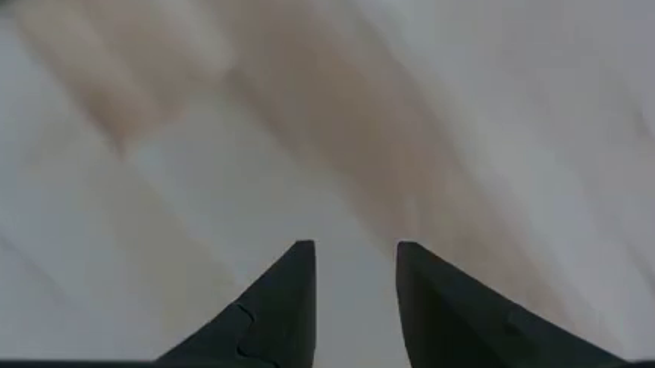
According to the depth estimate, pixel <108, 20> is 12.7 cm from the camera.
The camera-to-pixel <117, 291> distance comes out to 14.8 cm.
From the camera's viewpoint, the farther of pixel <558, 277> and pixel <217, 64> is pixel <558, 277>.
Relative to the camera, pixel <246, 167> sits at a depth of 14.1 cm.
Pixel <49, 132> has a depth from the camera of 13.4 cm.
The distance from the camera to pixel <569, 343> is 6.5 cm.
